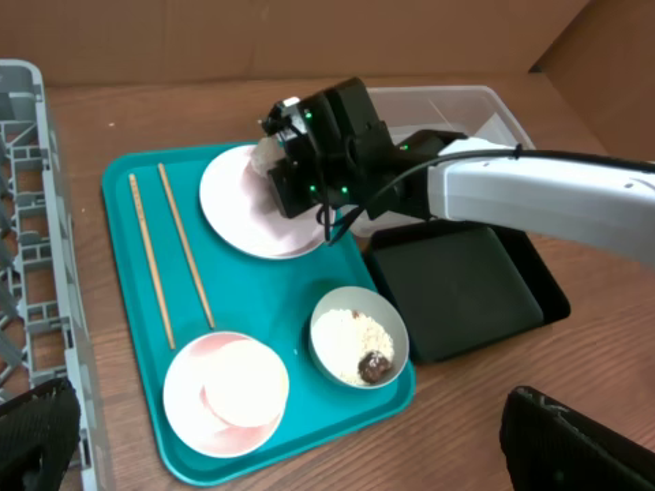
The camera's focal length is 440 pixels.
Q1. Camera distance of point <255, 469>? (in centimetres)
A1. 43.2 centimetres

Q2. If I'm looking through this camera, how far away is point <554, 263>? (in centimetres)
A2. 74.6 centimetres

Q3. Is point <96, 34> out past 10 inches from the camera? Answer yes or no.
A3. yes

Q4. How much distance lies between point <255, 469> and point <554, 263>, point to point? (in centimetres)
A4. 57.2 centimetres

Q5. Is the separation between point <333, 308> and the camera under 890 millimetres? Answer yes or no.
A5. yes

